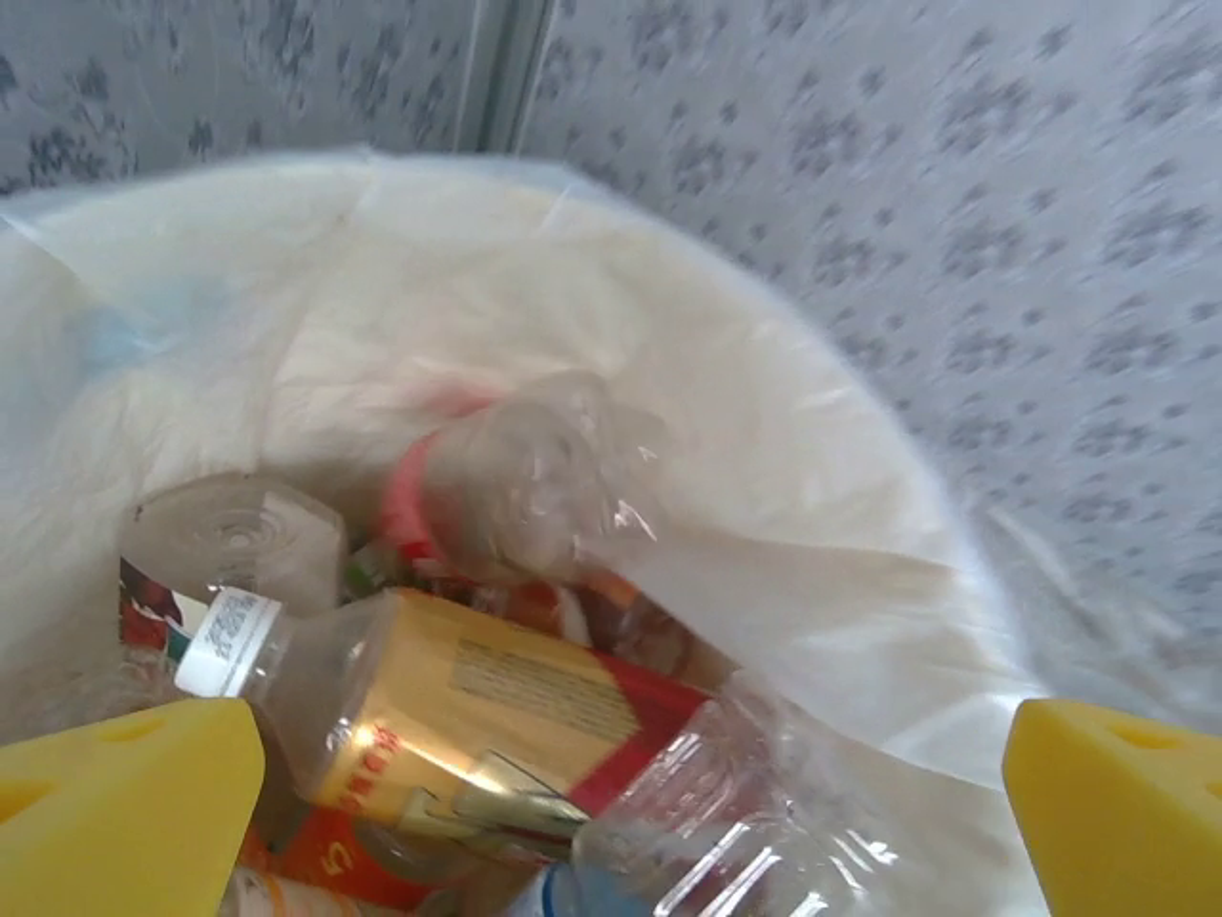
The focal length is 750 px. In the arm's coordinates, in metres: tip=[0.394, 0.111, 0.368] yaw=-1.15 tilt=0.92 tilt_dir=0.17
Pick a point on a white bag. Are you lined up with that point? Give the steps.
White bag: pixel (256, 314)
Where the gripper would land if lowered vertically: (488, 775)
Error right in the image ≈ -0.076 m
Error up in the image ≈ 0.115 m
Image right, in the arm's axes = (cos(yaw), sin(yaw)) = (cos(-1.15), sin(-1.15)) = (0.408, -0.913)
Image up, in the arm's axes = (-sin(yaw), cos(yaw)) = (0.913, 0.408)
Move = error right · image right + error up · image up = -0.076 · (0.408, -0.913) + 0.115 · (0.913, 0.408) = (0.074, 0.116) m
New position = tip + move = (0.394, 0.111) + (0.074, 0.116) = (0.468, 0.227) m
Distance to move = √(0.074² + 0.116²) = 0.138 m
Lined up (within 0.02 m)? 0.138 ≥ 0.02, so no
